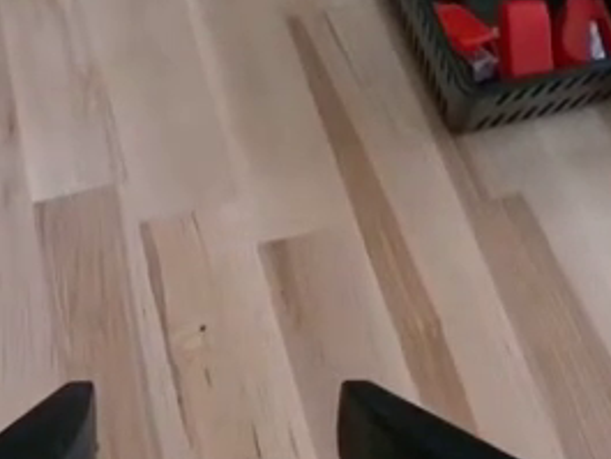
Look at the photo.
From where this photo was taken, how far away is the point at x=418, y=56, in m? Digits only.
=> 0.359
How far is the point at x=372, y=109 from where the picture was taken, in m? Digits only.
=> 0.351
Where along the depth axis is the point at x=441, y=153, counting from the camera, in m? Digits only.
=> 0.343
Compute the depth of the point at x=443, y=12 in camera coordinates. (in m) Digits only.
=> 0.350
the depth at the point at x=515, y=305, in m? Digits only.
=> 0.316
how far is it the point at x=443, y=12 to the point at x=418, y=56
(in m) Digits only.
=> 0.021
